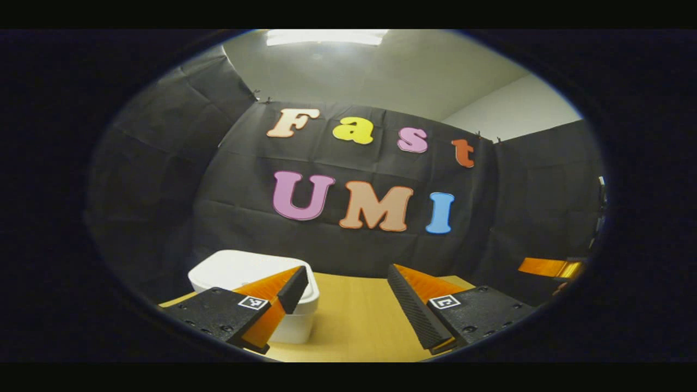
### Could you estimate how far the spot at (x=301, y=189) is from the camera?
88.8 cm

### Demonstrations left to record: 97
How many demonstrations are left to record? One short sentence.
There are 97 demonstrations left to record.

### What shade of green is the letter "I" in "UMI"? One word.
Blue

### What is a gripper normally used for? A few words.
Grasping and holding objects

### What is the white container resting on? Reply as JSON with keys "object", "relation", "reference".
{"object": "white container", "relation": "on", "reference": "wooden table"}

### Based on this photo, what's the distance between the spot at (x=240, y=249) and the wooden table at (x=359, y=316)?
70.1 cm

### Which is closer to where the photo was taken from, the wooden table at (x=359, y=316) or the spot at (x=260, y=163)?
the wooden table at (x=359, y=316)

